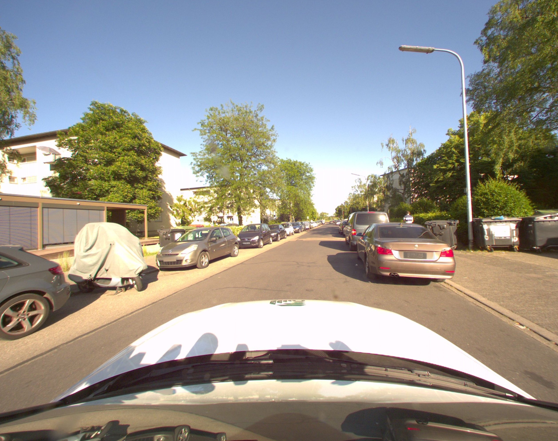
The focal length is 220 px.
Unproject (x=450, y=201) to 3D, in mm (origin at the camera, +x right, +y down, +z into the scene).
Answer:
(31225, -3348, 38496)

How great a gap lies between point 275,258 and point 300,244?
5187mm

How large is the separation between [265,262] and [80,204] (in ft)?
40.6

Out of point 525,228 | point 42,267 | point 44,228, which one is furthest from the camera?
point 44,228

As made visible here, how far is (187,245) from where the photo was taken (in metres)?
7.64

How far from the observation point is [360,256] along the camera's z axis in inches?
309

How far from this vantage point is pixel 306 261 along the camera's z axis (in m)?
8.01

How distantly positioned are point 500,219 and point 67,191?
28981mm

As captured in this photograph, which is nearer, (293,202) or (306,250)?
(306,250)

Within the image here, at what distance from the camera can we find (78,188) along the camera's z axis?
64.2 ft

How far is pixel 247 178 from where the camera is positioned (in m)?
28.9

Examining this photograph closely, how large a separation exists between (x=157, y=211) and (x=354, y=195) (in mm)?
58287

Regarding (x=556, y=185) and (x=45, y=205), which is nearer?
(x=45, y=205)

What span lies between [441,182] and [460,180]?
276cm

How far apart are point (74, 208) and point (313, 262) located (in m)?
14.0

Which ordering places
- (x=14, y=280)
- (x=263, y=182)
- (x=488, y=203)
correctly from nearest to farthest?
(x=14, y=280) → (x=488, y=203) → (x=263, y=182)

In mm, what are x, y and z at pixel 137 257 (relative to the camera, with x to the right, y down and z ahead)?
(-3411, 883, 5313)

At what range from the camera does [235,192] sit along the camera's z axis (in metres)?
26.2

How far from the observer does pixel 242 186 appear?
25753mm

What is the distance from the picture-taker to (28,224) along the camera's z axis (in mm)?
10844

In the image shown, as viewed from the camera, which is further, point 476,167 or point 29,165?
point 476,167

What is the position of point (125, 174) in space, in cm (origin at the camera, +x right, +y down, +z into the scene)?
(-1385, -413, 1986)

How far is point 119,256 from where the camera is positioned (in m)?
5.15
